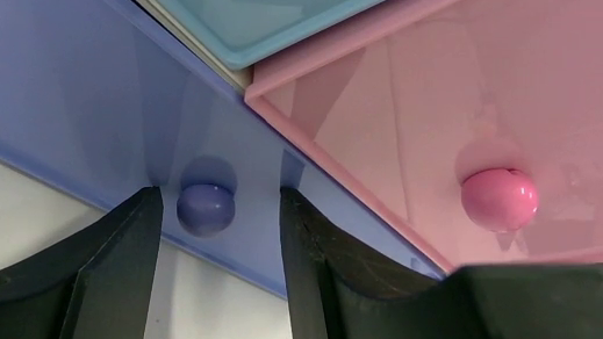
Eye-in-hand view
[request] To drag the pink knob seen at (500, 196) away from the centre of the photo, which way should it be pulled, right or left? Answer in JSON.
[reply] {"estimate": "right"}
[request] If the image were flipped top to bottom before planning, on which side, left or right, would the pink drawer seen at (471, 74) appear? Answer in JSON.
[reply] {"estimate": "right"}
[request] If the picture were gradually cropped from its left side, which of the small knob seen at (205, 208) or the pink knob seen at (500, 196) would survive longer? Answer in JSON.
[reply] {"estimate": "the pink knob"}
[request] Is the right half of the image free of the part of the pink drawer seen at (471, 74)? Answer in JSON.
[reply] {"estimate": "no"}
